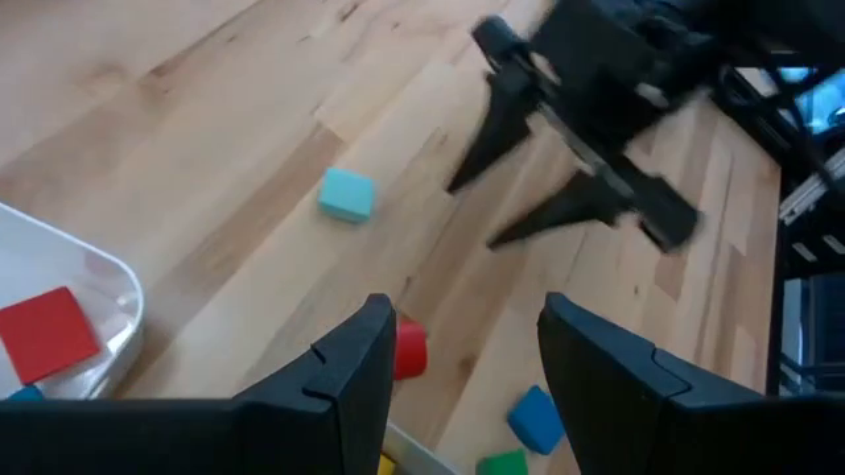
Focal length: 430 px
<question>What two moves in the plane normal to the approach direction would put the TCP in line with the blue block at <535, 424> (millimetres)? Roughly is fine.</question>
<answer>67mm to the right; 171mm down</answer>
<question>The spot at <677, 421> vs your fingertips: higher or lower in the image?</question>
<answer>lower</answer>
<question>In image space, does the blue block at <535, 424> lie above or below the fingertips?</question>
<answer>below</answer>
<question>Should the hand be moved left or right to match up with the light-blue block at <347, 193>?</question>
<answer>left</answer>
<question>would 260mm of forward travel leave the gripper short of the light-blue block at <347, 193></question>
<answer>no</answer>
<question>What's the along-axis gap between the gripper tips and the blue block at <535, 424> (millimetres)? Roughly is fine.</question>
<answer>approx. 146mm</answer>
